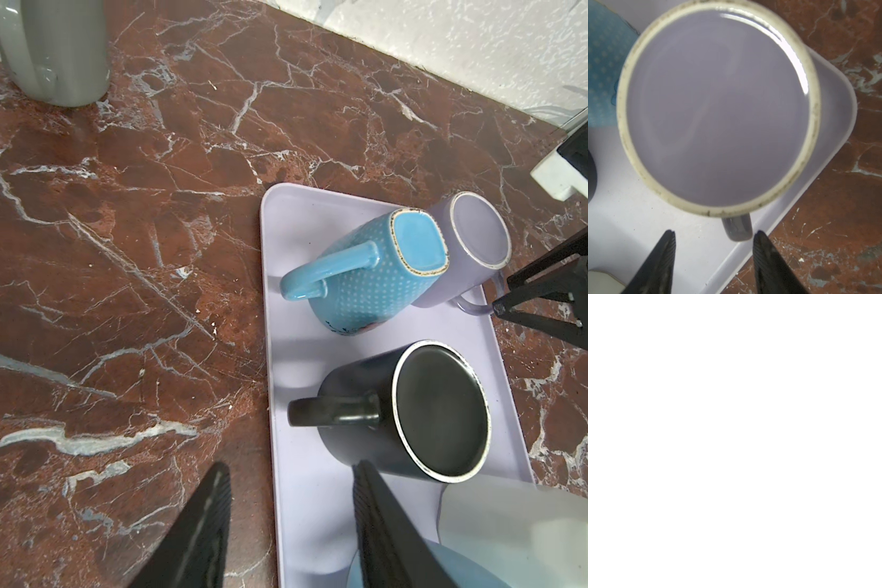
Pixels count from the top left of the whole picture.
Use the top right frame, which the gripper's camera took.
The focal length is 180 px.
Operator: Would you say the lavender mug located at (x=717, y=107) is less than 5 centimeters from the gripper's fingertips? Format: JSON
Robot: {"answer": false}
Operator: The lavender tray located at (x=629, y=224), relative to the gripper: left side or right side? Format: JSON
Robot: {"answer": "left"}
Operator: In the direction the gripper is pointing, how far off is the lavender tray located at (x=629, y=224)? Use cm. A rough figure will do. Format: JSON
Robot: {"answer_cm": 6}
